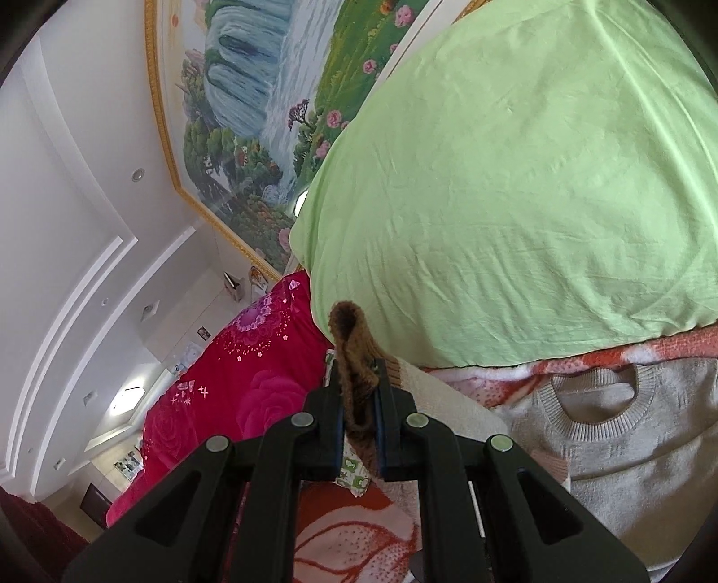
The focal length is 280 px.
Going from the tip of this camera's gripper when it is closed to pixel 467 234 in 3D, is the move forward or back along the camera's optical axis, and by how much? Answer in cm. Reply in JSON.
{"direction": "forward", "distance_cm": 12.1}

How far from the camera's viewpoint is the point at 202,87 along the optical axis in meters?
0.577

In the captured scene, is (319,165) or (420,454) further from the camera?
(319,165)

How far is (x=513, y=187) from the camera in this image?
0.193m

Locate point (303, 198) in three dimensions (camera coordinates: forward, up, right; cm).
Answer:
(77.5, 29.0, -15.9)

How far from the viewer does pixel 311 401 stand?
0.290 ft

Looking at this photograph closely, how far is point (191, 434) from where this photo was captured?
54.7 centimetres

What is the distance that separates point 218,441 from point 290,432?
22 millimetres

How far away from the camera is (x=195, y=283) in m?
2.755

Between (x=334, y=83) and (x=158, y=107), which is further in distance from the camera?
(x=158, y=107)

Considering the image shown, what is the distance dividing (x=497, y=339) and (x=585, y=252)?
195 mm

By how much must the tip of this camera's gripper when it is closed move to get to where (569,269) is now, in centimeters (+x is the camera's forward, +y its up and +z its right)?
(6.0, 6.0, 18.3)

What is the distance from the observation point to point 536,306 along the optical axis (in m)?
0.246

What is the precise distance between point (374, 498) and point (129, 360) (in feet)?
10.841

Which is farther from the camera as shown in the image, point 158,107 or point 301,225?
point 158,107

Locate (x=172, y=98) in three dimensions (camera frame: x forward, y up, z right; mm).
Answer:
(683, 773, -718)

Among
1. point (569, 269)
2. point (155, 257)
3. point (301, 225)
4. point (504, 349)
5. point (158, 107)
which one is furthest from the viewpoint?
point (155, 257)

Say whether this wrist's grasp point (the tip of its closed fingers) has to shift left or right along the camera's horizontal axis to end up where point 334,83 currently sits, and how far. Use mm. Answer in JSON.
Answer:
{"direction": "left", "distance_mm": 44}

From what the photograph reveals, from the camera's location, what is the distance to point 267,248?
1237 mm

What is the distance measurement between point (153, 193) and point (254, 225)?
87.2 centimetres

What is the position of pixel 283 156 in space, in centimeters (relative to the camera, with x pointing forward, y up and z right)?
(67.1, 38.5, -20.2)

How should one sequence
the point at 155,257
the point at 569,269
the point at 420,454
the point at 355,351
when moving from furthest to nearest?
1. the point at 155,257
2. the point at 569,269
3. the point at 355,351
4. the point at 420,454

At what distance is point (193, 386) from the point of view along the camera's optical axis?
614mm

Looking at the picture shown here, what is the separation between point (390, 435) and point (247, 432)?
2.065 ft

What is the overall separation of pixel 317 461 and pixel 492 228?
23.5 cm

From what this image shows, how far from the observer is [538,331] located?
0.273m

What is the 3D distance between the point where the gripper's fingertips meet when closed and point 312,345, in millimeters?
572
